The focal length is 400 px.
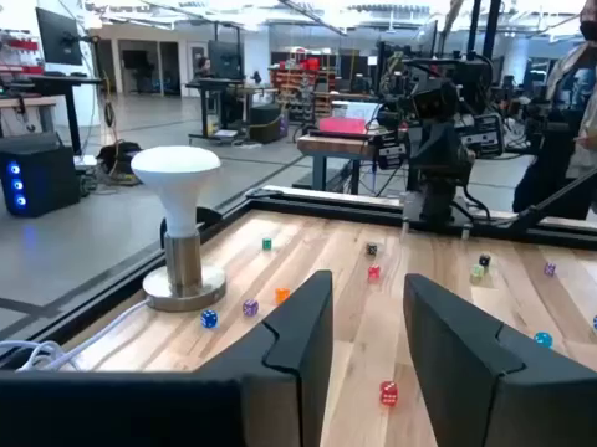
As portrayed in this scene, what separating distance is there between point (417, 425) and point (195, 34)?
5.018m

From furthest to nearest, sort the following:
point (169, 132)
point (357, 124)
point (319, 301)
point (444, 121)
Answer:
point (169, 132) → point (357, 124) → point (444, 121) → point (319, 301)

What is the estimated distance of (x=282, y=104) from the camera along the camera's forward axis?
4.549 metres

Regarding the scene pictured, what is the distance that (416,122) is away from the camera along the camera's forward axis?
22.82 inches

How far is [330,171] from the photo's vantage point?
197.0cm

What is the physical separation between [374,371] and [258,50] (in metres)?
4.757

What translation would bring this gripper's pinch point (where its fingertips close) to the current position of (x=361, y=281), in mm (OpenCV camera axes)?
(62, 54, 406)

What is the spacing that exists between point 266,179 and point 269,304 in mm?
2956

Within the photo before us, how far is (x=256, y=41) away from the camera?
4.576 m

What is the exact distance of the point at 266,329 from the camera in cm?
7.5

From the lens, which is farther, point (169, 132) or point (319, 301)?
point (169, 132)

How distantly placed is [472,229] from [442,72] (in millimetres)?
275

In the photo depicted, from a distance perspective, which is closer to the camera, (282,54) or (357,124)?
(357,124)

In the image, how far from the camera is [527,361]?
5.8cm

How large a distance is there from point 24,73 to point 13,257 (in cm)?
176.5

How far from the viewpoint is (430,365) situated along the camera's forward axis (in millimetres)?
83

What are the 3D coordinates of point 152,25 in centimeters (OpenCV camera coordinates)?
(-152.0, -207.9, 434.7)

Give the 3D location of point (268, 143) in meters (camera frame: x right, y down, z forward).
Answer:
(-0.340, -0.923, 4.693)

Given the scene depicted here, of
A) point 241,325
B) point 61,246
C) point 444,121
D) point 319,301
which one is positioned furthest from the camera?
point 61,246

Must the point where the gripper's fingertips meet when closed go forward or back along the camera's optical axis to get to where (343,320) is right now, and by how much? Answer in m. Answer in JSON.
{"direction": "forward", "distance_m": 0.325}

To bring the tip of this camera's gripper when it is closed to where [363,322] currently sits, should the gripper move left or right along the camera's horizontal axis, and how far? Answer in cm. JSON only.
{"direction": "right", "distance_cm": 5.2}

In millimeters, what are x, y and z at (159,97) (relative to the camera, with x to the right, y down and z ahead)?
(-1711, -1570, 5162)

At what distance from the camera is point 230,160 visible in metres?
3.939

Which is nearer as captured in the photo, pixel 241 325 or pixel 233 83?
pixel 241 325

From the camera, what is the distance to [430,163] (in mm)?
595

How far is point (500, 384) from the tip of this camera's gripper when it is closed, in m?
0.054

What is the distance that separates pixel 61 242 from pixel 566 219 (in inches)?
109.12
